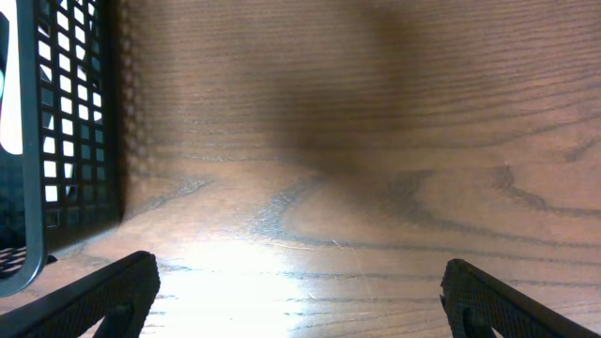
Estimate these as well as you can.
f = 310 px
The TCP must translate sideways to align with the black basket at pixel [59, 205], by 5 inches to the left.
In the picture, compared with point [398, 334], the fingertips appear higher.
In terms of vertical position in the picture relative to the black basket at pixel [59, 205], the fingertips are further down.
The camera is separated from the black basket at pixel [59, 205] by 6 inches.
